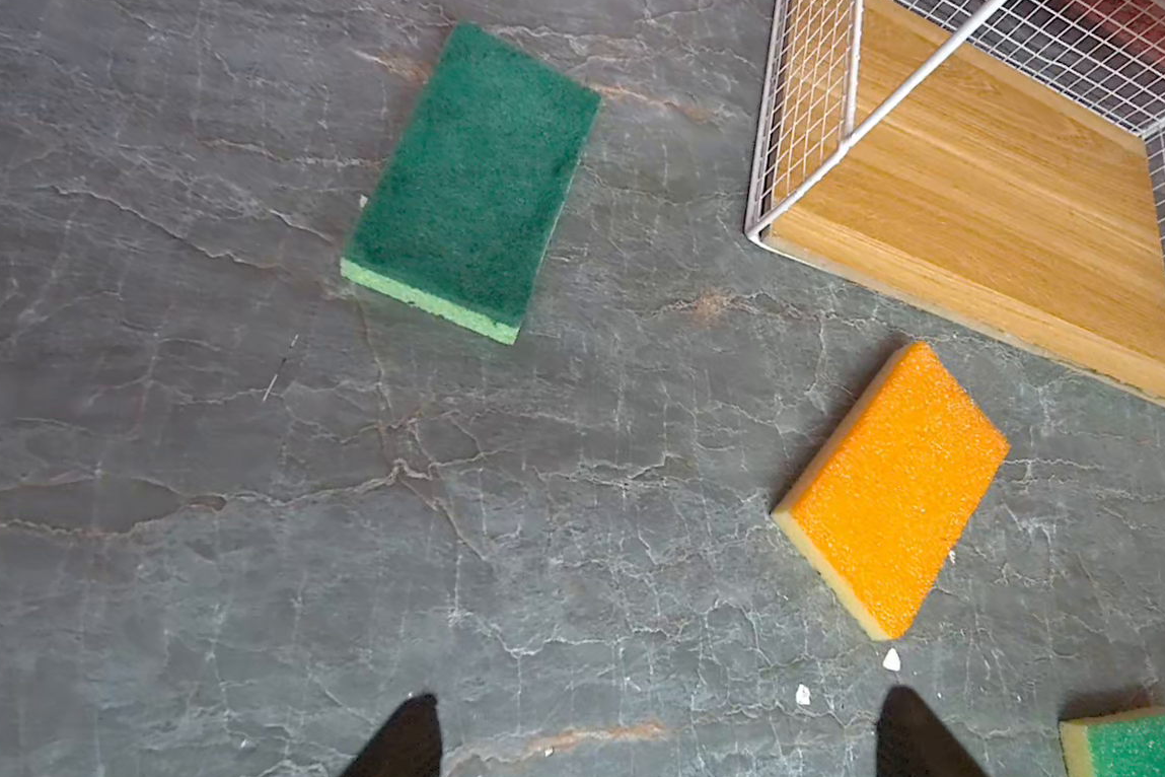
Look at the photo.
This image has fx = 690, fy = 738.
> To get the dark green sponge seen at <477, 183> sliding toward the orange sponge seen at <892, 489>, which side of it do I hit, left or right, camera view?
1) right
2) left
2) left
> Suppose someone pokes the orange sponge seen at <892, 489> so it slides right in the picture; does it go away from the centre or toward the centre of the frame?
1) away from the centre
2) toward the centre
1) away from the centre
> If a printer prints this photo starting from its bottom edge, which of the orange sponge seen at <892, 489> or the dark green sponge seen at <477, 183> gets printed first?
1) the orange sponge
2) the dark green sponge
1) the orange sponge
